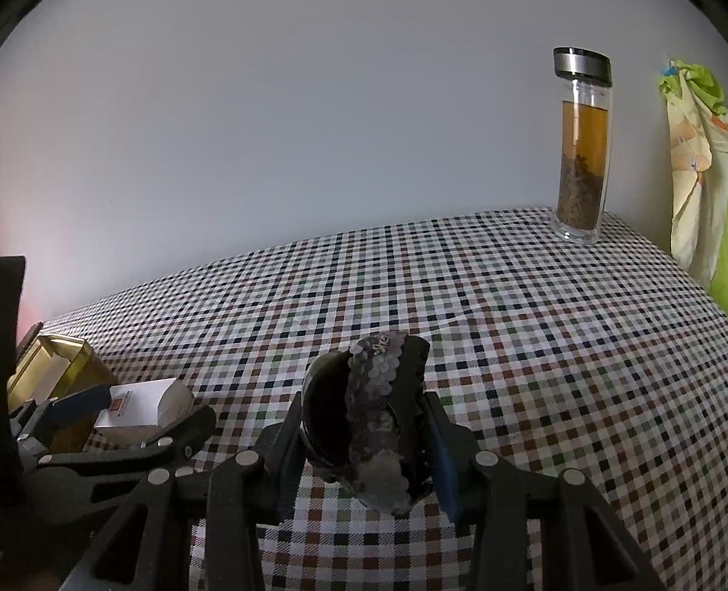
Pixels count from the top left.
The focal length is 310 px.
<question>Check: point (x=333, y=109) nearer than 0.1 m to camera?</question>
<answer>No</answer>
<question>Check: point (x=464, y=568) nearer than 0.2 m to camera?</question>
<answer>Yes</answer>
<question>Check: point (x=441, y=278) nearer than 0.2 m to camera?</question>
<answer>No</answer>
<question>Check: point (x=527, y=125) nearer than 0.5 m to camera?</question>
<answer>Yes</answer>
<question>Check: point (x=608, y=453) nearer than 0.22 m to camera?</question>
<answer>Yes</answer>
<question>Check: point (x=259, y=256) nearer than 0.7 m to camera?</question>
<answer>Yes</answer>
